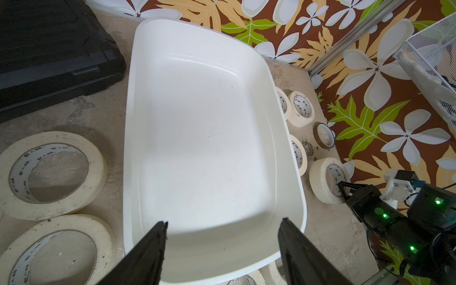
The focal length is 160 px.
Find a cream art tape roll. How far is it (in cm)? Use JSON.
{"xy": [328, 172], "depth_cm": 46.6}
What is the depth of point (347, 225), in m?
0.493
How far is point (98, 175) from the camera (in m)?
0.245
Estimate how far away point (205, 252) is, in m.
0.284
